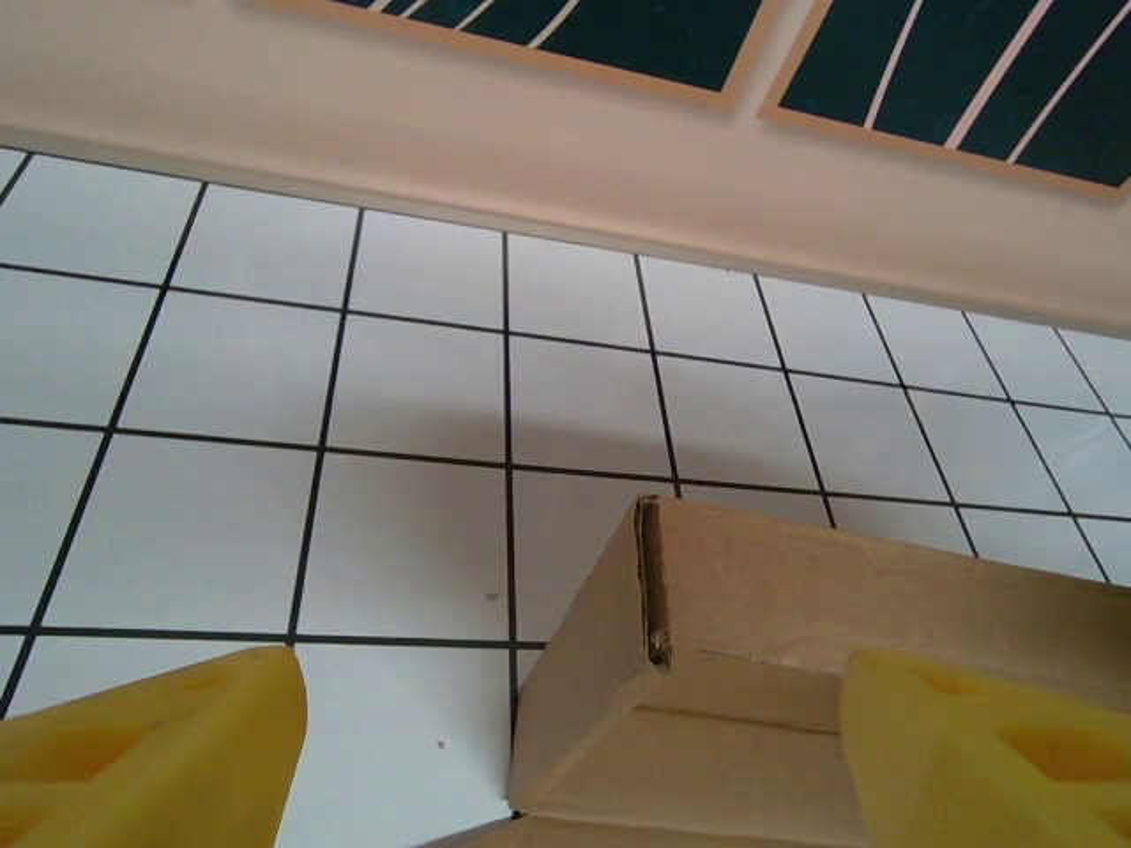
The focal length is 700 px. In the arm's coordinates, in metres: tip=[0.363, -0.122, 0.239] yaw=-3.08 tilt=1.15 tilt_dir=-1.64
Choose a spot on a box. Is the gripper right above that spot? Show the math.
Box: pixel (716, 617)
Spot straight below the gripper: below the picture
Offset right in the picture ≈ 0.057 m
Offset up in the picture ≈ 0.042 m
Picture right, in the arm's axes = (cos(yaw), sin(yaw)) = (cos(-3.08), sin(-3.08)) = (-0.998, -0.062)
Picture up, in the arm's axes = (-sin(yaw), cos(yaw)) = (0.062, -0.998)
Move = offset right * picture right + offset up * picture up = 0.057 * (-0.998, -0.062) + 0.042 * (0.062, -0.998) = (-0.054, -0.045) m
New position = tip + move = (0.363, -0.122) + (-0.054, -0.045) = (0.309, -0.167) m
Length of the move = sqrt((-0.054)^2 + (-0.045)^2) = 0.070 m
Lined up (within 0.02 m)? 0.070 >= 0.02, so no
